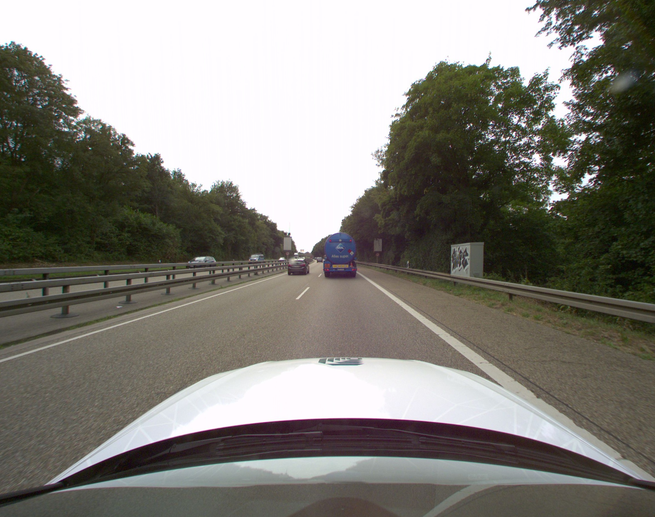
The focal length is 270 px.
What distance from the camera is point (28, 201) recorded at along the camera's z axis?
74.9ft

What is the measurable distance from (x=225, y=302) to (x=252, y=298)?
0.98 m

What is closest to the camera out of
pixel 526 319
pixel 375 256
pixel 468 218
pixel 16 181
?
pixel 526 319

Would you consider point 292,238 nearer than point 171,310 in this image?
No

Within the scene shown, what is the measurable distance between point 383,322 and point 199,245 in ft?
160

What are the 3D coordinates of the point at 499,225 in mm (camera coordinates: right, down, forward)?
(11514, -2136, 17330)

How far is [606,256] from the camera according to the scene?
24.8 feet

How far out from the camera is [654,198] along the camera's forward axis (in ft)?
22.6

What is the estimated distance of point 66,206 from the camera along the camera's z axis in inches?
1012

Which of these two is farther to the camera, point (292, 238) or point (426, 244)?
point (292, 238)

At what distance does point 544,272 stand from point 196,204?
4893 centimetres

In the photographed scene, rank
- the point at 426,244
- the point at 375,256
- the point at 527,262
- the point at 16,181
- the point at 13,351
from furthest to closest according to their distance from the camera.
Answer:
the point at 375,256, the point at 16,181, the point at 426,244, the point at 527,262, the point at 13,351

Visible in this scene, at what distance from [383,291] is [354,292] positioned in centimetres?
138

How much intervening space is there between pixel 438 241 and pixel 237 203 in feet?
193

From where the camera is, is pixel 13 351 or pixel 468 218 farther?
pixel 468 218

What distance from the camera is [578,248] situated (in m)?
9.87

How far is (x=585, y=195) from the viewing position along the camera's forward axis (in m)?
8.71

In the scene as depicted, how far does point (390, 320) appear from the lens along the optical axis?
647cm

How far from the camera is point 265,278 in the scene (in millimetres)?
21154

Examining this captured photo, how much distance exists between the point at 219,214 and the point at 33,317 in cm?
4297

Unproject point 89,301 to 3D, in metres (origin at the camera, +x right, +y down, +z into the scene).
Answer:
(-6.24, 1.12, 7.25)

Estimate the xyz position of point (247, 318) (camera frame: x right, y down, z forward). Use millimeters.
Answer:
(-2020, 1513, 6919)

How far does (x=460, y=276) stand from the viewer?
11216 mm
